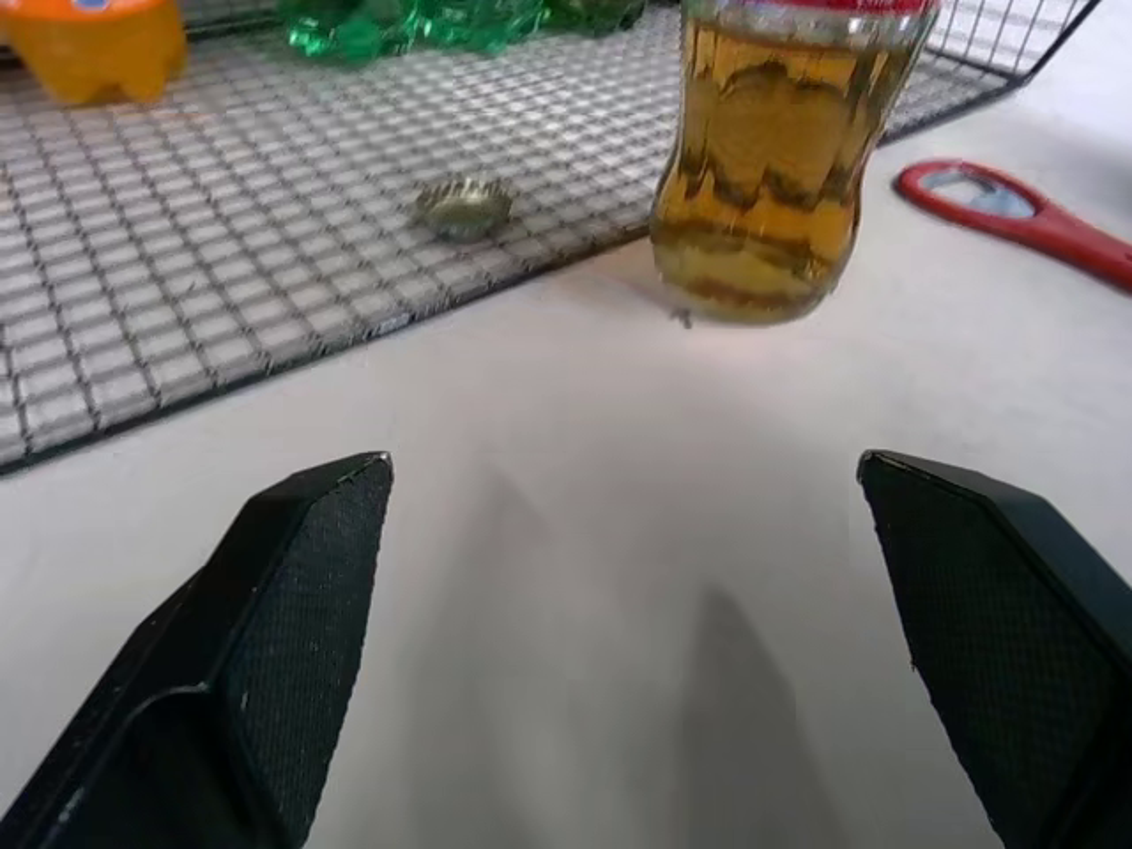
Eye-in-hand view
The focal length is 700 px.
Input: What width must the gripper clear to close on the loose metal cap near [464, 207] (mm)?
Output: Something like 28 mm.
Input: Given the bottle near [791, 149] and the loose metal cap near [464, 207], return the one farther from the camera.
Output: The loose metal cap sits farther back.
